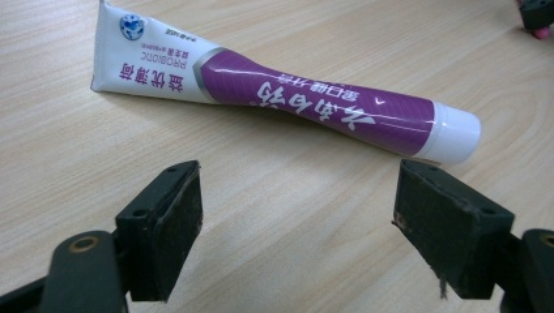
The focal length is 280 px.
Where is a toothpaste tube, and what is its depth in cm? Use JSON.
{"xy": [156, 61], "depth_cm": 14.2}
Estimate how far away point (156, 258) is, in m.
0.065
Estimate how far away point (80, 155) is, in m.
0.134
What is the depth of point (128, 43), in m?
0.144
